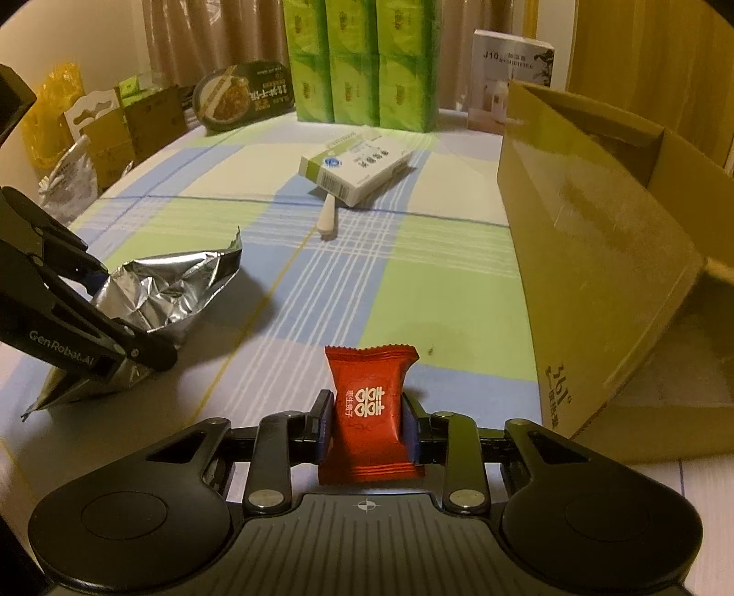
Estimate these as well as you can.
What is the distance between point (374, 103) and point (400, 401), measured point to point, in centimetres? 50.9
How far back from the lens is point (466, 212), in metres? 0.314
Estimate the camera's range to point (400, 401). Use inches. 5.1
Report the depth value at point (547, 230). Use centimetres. 18.6
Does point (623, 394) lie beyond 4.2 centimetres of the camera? Yes
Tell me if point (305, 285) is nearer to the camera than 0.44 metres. Yes
